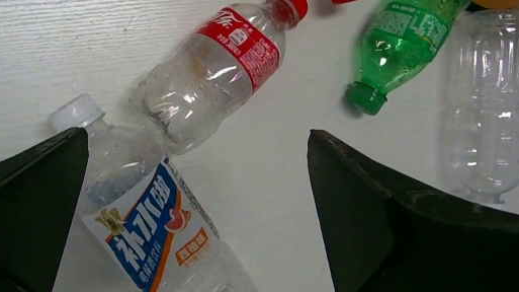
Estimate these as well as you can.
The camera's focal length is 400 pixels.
gripper-closest of the green bottle at pixel 405,28 and the blue-labelled bottle at pixel 162,242: blue-labelled bottle
the red-labelled bottle at pixel 218,63 lateral position vs fingertips (mm; use signs: + is right): 10
